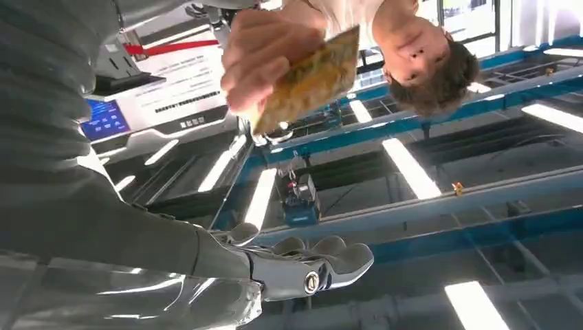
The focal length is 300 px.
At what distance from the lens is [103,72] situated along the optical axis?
1.210 m

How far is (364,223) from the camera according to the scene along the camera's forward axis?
2512mm

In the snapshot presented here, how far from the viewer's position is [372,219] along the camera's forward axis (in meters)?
2.484

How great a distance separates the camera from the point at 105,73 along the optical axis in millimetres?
1217

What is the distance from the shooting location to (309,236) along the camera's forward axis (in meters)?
2.648

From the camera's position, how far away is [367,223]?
2.504 m
